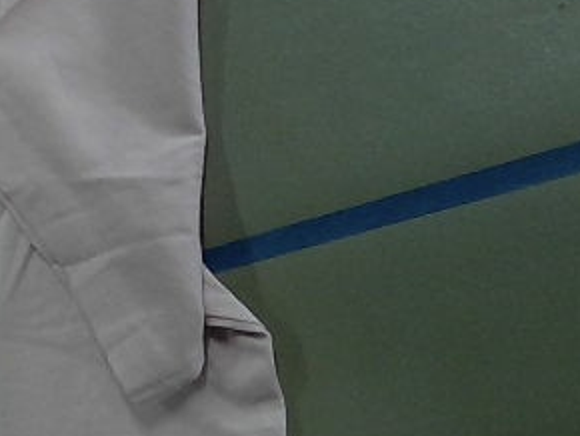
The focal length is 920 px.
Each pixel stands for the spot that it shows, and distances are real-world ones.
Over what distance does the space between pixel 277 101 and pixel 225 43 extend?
0.110 feet

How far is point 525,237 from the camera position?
0.318 meters

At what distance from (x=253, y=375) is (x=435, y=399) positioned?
0.205ft

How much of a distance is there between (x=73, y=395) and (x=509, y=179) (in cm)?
17.9

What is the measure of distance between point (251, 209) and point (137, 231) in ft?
0.142

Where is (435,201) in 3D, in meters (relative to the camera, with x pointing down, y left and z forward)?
(-0.006, -0.050, 0.328)

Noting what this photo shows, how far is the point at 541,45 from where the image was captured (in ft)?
1.077

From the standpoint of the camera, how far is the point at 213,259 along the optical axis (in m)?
0.347

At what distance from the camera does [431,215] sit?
32.8cm

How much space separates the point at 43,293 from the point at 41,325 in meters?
0.013

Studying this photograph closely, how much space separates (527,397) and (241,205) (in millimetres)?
118

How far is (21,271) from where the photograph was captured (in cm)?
36.6

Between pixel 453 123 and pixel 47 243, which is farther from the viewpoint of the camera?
pixel 47 243

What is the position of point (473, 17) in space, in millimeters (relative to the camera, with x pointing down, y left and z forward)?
(-71, -64, 336)

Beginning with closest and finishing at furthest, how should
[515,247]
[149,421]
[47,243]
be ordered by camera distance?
[515,247]
[149,421]
[47,243]

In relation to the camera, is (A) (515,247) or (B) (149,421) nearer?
(A) (515,247)

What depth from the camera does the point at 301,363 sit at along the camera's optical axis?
0.331 meters

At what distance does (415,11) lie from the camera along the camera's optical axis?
34.2cm

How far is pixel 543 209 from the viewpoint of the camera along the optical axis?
31.9cm

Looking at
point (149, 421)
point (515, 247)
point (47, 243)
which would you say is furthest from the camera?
point (47, 243)

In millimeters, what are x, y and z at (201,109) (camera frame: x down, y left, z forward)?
(-42, 34, 355)

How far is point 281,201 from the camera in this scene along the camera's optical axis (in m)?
0.343

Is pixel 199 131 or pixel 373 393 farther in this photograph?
pixel 199 131
